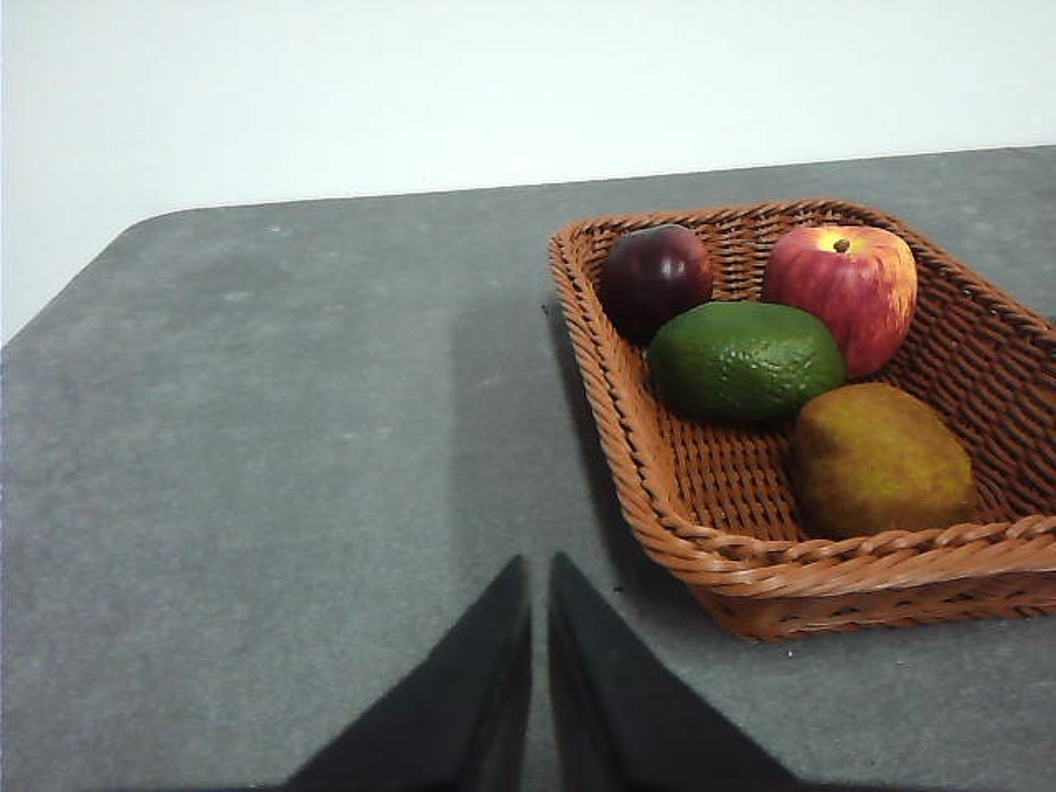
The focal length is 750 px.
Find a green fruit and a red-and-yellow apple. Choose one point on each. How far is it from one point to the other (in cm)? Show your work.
Green fruit: at (735, 362), depth ~ 31.7 cm
Red-and-yellow apple: at (845, 273), depth ~ 34.0 cm
Gap across the image ~ 6.9 cm
Depth gap = 34.0 - 31.7 = 2.3 cm
Distance = sqrt(gap across the image**2 + depth gap**2) = sqrt(6.9**2 + 2.3**2) = 7.3 cm
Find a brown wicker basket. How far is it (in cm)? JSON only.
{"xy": [702, 487], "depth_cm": 30.9}
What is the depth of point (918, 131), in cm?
73.5
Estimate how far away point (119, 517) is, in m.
0.324
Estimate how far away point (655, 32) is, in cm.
65.5
